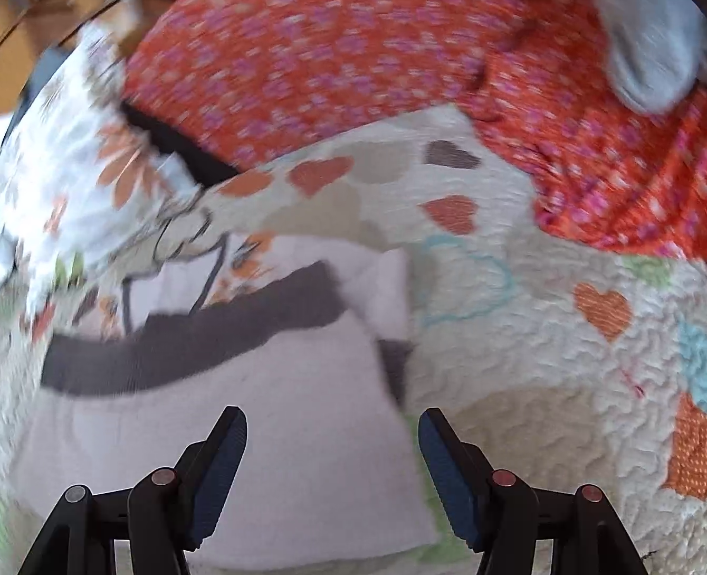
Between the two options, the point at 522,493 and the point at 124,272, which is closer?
the point at 522,493

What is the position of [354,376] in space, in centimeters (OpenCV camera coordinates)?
(0.1, 4.9, 17.5)

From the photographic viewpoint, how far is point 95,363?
0.798 feet

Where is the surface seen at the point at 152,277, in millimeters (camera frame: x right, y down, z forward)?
(-248, -18, 348)

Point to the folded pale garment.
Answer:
[252,438]

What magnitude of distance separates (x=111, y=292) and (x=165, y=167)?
21.8 cm

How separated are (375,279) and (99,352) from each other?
0.927 feet

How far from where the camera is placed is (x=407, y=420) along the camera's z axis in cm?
19.3

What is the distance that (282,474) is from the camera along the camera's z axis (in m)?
0.148

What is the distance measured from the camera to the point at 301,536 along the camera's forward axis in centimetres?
12.5

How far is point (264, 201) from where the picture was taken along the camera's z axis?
15.46 inches

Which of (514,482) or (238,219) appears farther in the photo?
(238,219)

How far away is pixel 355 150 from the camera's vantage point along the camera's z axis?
42.9 cm

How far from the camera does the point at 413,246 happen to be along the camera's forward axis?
29.6 cm

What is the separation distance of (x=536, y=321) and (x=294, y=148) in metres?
0.468

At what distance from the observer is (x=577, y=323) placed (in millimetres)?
208

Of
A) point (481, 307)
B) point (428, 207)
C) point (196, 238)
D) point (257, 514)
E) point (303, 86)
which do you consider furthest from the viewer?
point (303, 86)

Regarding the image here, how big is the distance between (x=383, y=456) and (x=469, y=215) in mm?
250
